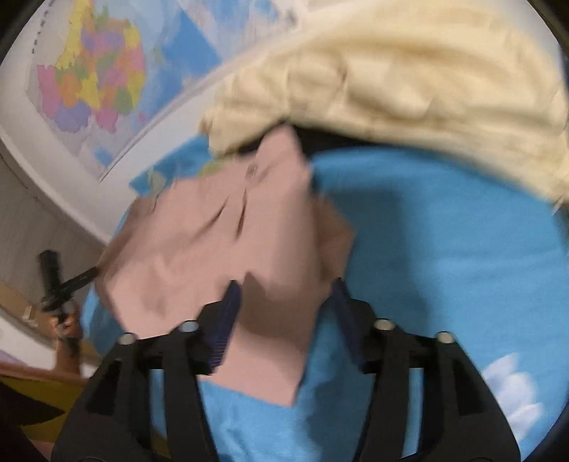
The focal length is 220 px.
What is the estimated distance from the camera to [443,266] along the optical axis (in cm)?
13.5

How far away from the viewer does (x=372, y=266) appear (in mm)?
165

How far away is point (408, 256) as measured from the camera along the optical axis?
0.154 metres

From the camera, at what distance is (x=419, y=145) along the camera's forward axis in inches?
5.67

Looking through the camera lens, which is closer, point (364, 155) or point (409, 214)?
point (409, 214)

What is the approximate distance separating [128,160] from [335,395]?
78.4 centimetres

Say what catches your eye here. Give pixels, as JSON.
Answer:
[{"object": "coloured wall map", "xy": [95, 82]}]

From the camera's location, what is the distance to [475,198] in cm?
14.0

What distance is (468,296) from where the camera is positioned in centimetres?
11.5

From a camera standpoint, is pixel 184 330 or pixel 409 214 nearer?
pixel 184 330

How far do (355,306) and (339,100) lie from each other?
15.9 cm

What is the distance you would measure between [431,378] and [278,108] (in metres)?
0.242

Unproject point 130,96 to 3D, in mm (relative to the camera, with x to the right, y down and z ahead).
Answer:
(-371, -328, 347)

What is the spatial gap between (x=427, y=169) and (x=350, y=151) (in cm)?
8.8

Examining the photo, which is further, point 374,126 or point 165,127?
point 165,127

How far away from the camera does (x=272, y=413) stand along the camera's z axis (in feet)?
0.465

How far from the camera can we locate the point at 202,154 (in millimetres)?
485

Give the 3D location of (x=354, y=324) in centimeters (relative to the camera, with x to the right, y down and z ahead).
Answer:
(2.5, 3.4, 7.6)
